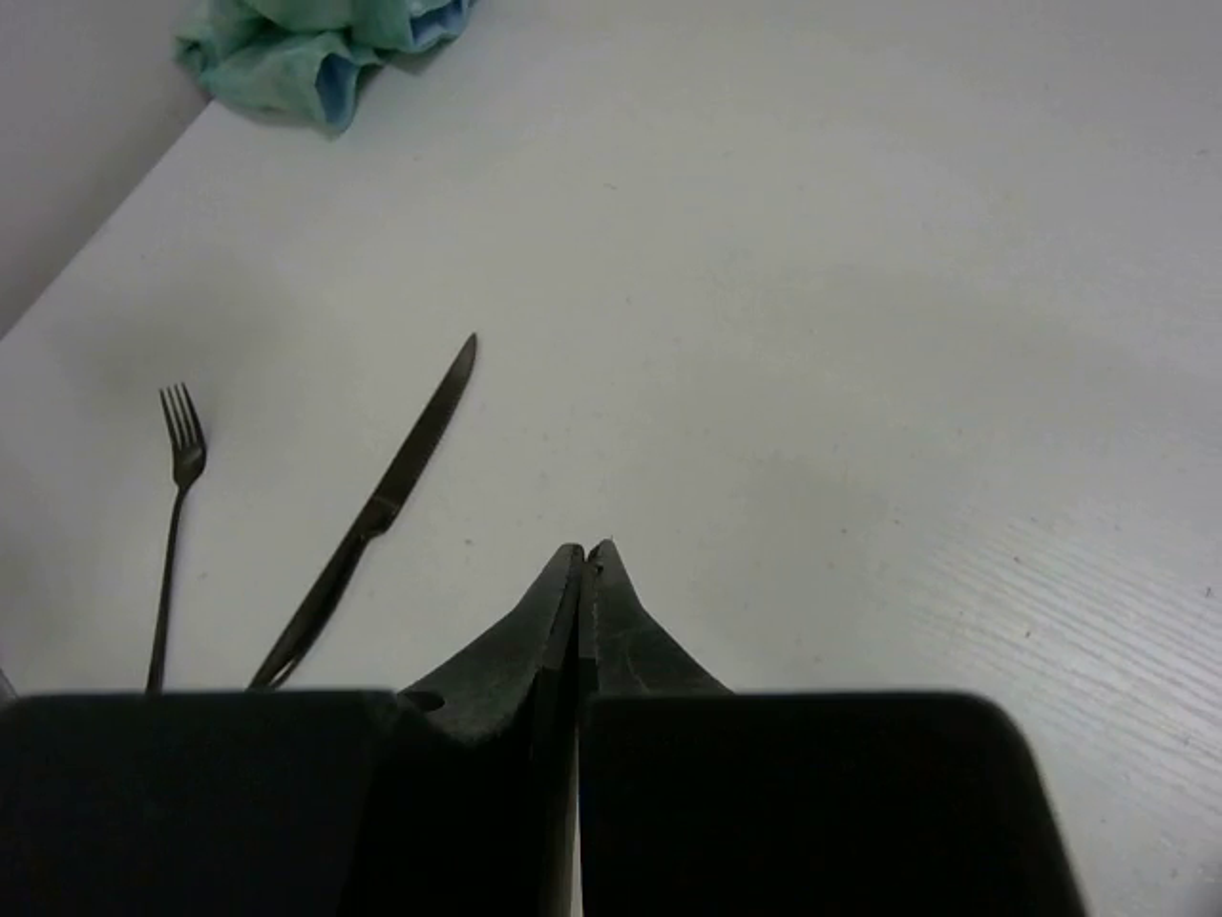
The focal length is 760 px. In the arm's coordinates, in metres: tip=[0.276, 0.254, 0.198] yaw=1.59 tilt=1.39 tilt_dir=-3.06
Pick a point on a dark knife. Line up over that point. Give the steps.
Dark knife: pixel (422, 440)
Spot straight below the gripper: (744, 714)
Gap right in the image: about -0.155 m
Gap up in the image: about 0.146 m
Image right, in the arm's axes = (cos(yaw), sin(yaw)) = (cos(1.59), sin(1.59)) = (-0.019, 1.000)
Image up, in the arm's axes = (-sin(yaw), cos(yaw)) = (-1.000, -0.019)
Move = gap right * image right + gap up * image up = -0.155 * (-0.019, 1.000) + 0.146 * (-1.000, -0.019) = (-0.143, -0.158) m
Goal = tip + move = (0.276, 0.254) + (-0.143, -0.158) = (0.133, 0.096) m
Length of the move = sqrt((-0.143)^2 + (-0.158)^2) = 0.213 m
Lined up to begin with (within 0.02 m)? 0.213 >= 0.02, so no
